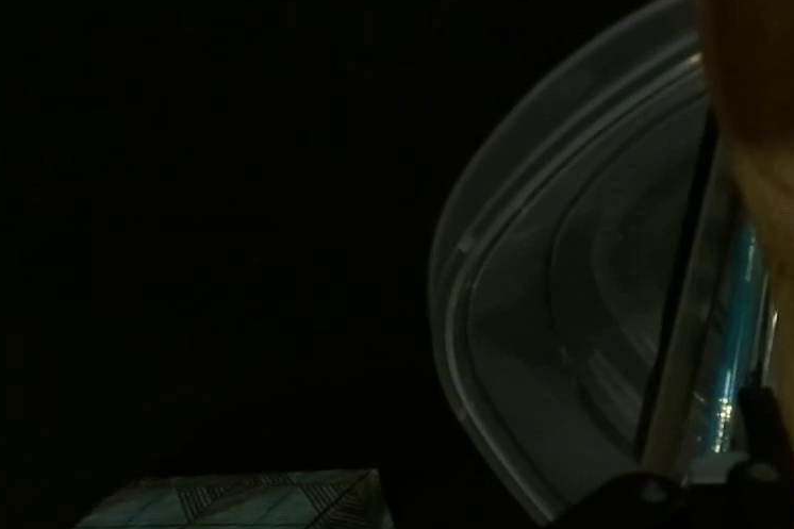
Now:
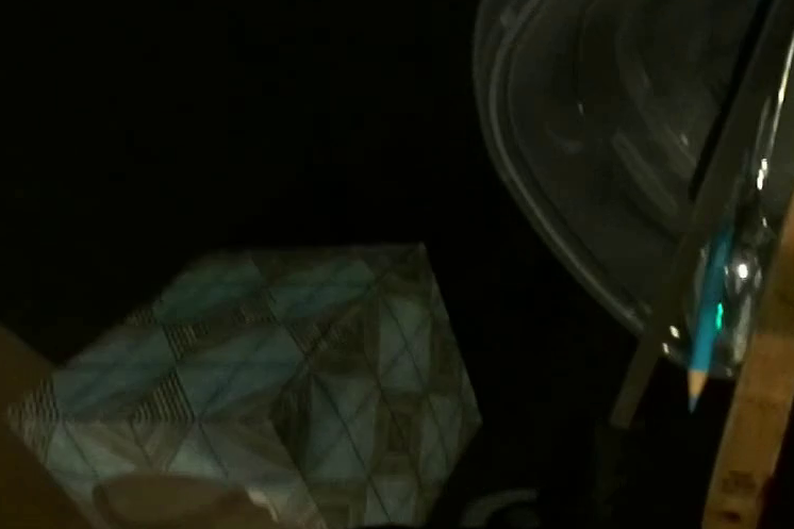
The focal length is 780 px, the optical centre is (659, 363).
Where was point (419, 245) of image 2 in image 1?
[371, 471]
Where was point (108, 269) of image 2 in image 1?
[12, 504]
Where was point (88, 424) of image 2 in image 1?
out of view
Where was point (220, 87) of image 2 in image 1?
[156, 308]
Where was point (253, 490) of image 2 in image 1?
out of view
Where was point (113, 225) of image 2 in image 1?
[23, 455]
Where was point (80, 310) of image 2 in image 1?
out of view
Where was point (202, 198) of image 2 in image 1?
[127, 425]
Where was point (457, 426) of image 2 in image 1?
out of view
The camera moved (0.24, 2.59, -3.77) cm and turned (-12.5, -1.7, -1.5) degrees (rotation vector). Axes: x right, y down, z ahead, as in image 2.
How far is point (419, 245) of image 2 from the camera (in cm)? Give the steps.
Match in image 1: (371, 471)
Lens distortion: small
With the camera's turn undone = (371, 471) rotated by (12.5, 1.7, 1.5) degrees = (398, 293)
Shift in y = 293 - 245 = 48 px
Pixels from centre = 293 - 363 = -70 px
Depth = (focal length * move down - pixels from centre * move ahead) / shift = (780 * 2.59 - (-70) * (-3.77)) / 48 = (2020.2 - 263.9) / 48 = 1756.3 / 48 = 36.6 cm
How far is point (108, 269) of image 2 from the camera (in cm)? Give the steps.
Match in image 1: (12, 504)
Lens distortion: small
With the camera's turn undone = (12, 504) rotated by (12.5, 1.7, 1.5) degrees = (57, 315)
Shift in x = 57 - 108 = -51 px
Pixels from centre = 57 - 659 = -602 px
Depth = (focal length * move right - pixels from centre * move ahead) / shift = (780 * 0.24 - (-602) * (-3.77)) / (-51) = (187.2 - 2269.54) / (-51) = -2082.34 / (-51) = 40.8 cm
